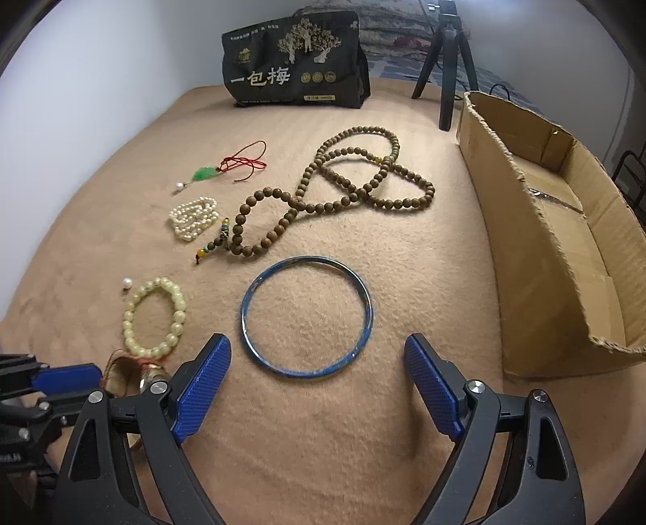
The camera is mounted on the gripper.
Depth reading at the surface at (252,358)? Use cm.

12 centimetres.

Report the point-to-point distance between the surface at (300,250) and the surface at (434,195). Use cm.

11 centimetres.

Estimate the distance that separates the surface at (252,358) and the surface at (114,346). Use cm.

11 centimetres.

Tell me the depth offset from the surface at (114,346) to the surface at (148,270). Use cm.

3 centimetres.

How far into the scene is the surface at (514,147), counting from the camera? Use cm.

19 centimetres.

